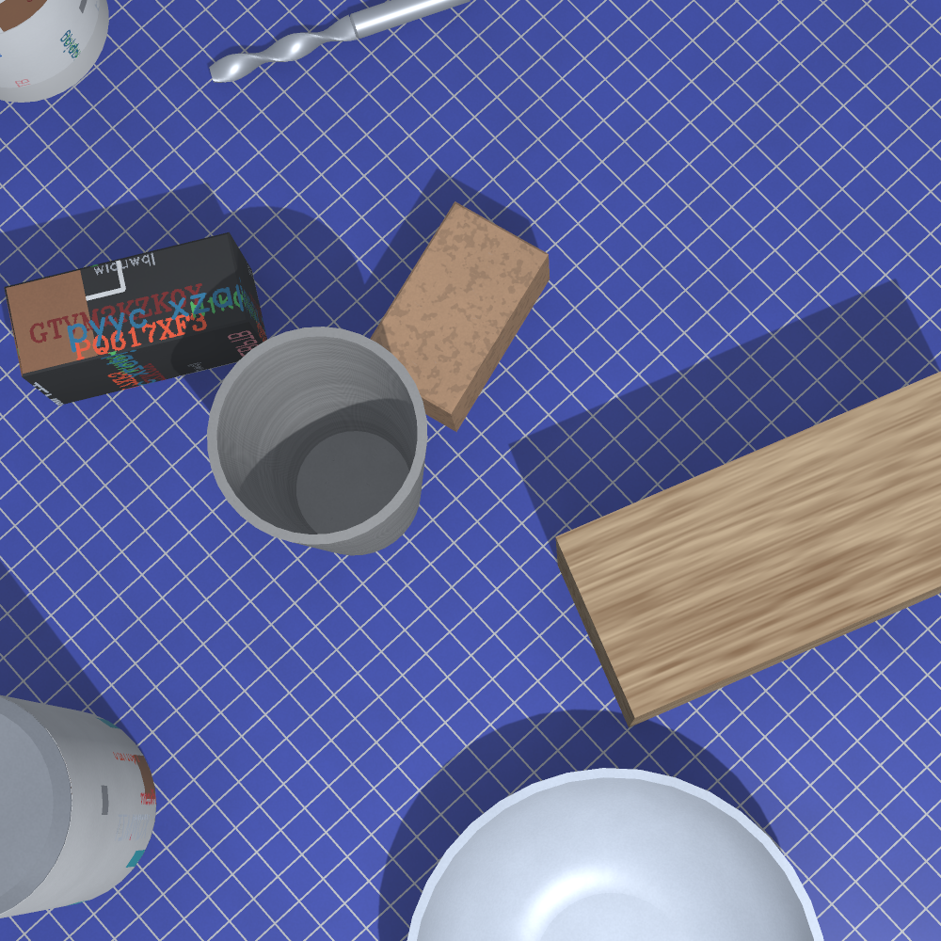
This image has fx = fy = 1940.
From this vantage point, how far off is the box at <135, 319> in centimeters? 64.7
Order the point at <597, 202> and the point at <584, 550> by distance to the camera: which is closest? point at <584, 550>
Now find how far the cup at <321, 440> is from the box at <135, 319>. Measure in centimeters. 7.9
